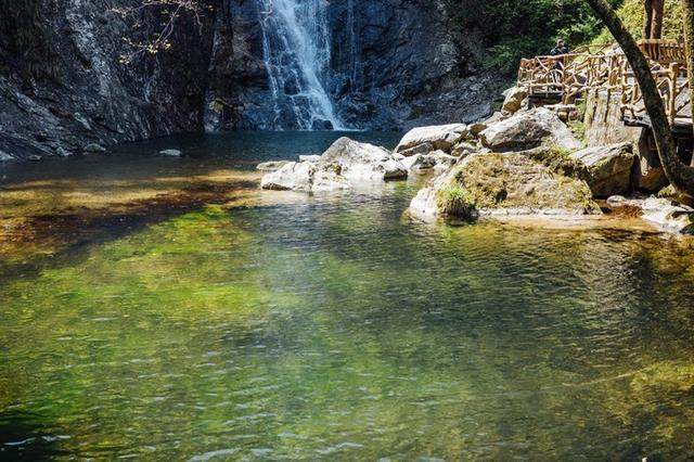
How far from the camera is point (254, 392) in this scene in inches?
260

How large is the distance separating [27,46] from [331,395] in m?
25.2

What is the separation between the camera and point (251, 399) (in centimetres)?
646

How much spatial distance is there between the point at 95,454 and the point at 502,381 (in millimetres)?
3730

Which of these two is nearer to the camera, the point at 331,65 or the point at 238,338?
the point at 238,338

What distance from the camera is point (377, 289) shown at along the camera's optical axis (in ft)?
32.0

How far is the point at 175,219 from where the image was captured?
47.5 feet

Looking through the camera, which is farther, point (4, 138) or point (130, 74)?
point (130, 74)

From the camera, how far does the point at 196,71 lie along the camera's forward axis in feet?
126

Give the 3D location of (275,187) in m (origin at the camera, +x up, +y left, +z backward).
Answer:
(1.15, 1.86, -18.45)

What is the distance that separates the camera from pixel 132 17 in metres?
32.5

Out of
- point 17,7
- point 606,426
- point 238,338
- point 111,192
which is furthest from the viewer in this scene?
point 17,7

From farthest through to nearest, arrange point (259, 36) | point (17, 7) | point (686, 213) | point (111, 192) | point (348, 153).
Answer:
point (259, 36), point (17, 7), point (348, 153), point (111, 192), point (686, 213)

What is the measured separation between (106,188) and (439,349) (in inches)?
519

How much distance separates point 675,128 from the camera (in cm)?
1384

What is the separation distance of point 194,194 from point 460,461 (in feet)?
43.9

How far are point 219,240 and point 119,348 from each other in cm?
523

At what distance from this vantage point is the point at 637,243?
1197 centimetres

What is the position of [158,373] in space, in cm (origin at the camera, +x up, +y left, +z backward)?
(-141, 186, -697)

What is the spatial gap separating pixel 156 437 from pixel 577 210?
35.5 feet

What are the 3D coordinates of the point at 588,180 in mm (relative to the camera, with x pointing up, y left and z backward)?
(1117, -5343, -15578)

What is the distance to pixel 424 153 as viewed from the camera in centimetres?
2441

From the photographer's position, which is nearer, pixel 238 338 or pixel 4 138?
pixel 238 338
